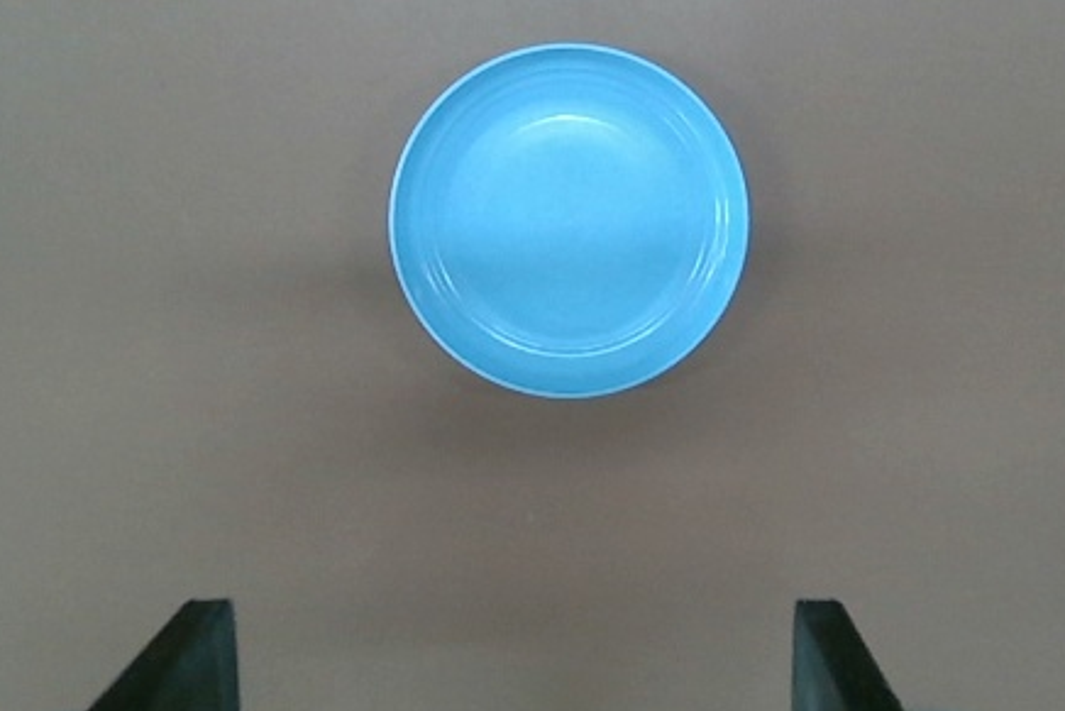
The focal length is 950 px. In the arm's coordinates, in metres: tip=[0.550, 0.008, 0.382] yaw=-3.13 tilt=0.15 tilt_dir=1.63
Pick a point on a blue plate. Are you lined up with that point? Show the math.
Blue plate: at (565, 196)
Spot straight below the gripper: (552, 213)
Offset right in the image ≈ 0.008 m
Offset up in the image ≈ 0.009 m
Image right, in the arm's axes = (cos(yaw), sin(yaw)) = (cos(-3.13), sin(-3.13)) = (-1.000, -0.012)
Image up, in the arm's axes = (-sin(yaw), cos(yaw)) = (0.012, -1.000)
Move = offset right · image right + offset up · image up = 0.008 · (-1.000, -0.012) + 0.009 · (0.012, -1.000) = (-0.008, -0.009) m
New position = tip + move = (0.550, 0.008) + (-0.008, -0.009) = (0.542, -0.001) m
Length of the move = √((-0.008)² + (-0.009)²) = 0.012 m
Lined up (within 0.02 m)? 0.012 < 0.02, so yes
